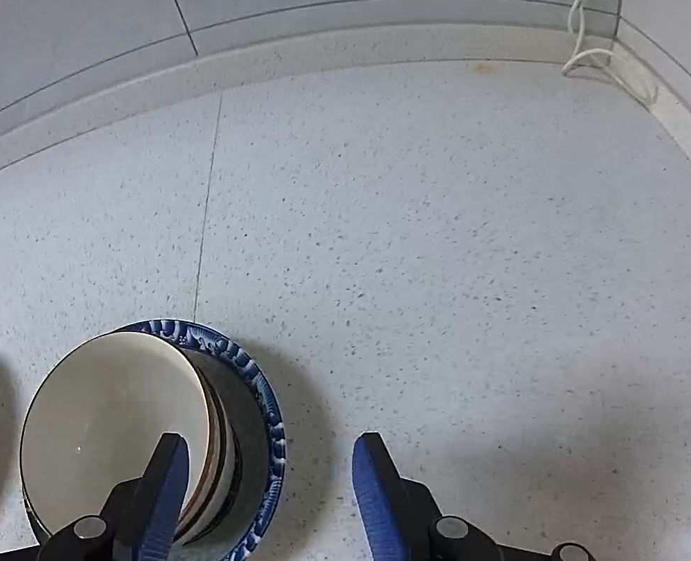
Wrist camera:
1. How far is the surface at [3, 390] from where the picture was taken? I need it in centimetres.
28.4 centimetres
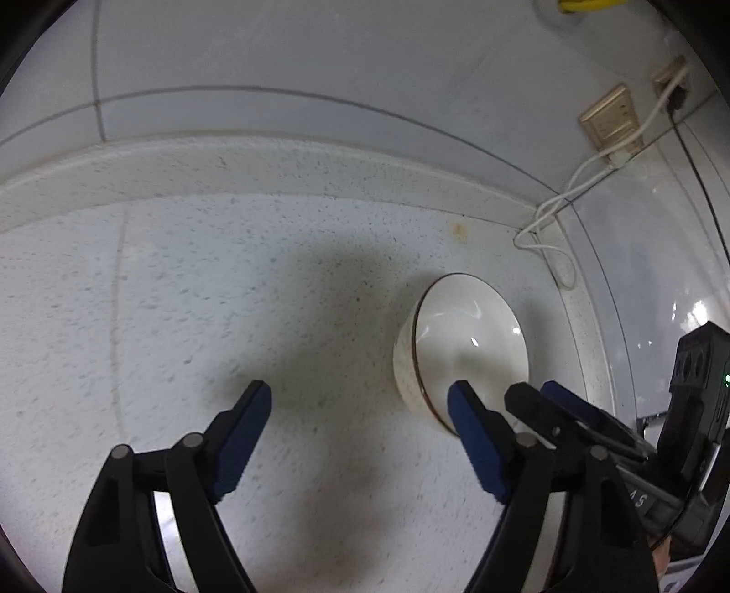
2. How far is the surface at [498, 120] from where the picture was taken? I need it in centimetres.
18.3 centimetres
